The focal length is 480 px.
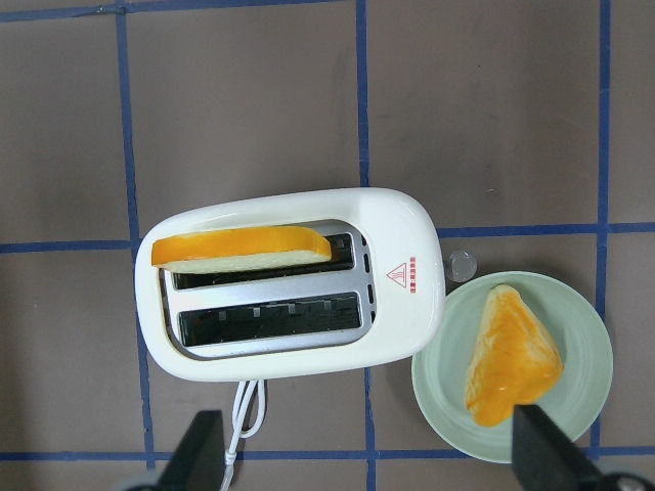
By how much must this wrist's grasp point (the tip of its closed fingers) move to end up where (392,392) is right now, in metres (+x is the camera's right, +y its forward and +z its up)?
(0.055, 0.348, -0.099)

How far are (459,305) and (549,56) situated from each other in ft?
0.86

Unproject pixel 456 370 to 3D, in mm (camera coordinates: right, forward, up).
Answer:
(133, 500, -132)

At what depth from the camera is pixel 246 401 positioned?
1.654ft

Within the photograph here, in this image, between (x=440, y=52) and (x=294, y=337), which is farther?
(x=440, y=52)

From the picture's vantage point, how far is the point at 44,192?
0.51 meters

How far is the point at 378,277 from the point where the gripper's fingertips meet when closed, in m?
0.17

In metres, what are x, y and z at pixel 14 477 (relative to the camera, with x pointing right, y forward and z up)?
(-0.362, 0.542, -0.267)

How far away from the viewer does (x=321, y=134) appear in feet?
1.59

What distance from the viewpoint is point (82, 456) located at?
53.4 cm

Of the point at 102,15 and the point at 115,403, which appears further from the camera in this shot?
the point at 115,403

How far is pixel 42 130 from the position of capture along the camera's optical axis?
49.8 centimetres

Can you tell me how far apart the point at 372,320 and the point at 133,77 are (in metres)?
0.36

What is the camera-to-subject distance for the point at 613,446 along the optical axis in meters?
0.50

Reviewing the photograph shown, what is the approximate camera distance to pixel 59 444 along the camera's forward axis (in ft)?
1.75

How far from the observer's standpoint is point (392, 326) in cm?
33.1

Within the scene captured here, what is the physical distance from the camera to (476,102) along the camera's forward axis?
18.66 inches

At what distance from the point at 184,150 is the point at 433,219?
26.6 centimetres

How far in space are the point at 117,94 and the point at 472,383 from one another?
464mm

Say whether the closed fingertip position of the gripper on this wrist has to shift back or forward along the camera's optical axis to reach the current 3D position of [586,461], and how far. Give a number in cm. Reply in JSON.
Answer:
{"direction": "back", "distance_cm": 4.8}

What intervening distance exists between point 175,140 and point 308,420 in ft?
1.08

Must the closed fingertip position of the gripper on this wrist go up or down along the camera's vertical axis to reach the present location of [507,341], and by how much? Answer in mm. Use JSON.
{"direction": "down", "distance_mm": 33}

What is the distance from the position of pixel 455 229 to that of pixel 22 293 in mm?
472

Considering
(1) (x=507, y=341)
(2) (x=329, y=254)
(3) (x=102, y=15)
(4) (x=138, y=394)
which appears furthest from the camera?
(4) (x=138, y=394)

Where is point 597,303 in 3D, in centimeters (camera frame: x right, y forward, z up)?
(27.5, 48.8, -5.9)

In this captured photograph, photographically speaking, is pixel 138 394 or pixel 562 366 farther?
pixel 138 394

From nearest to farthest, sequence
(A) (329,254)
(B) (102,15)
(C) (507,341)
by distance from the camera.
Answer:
(A) (329,254), (C) (507,341), (B) (102,15)
